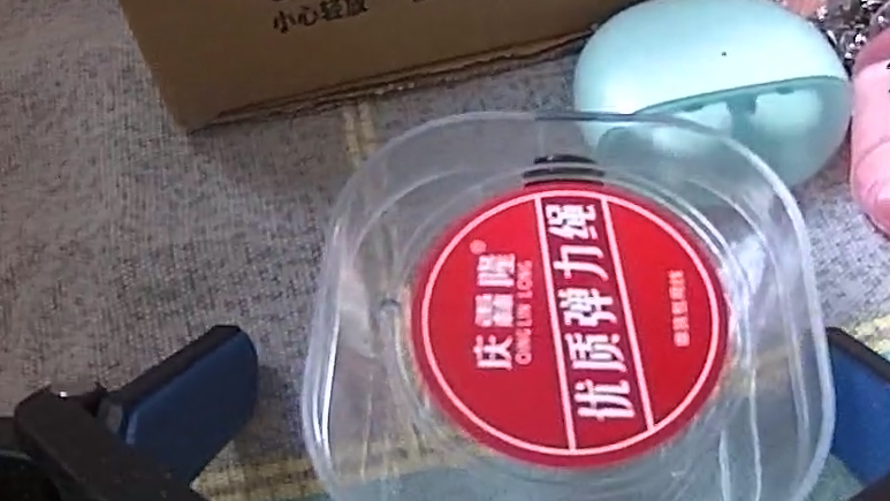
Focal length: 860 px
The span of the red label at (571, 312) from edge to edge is 4.4cm.
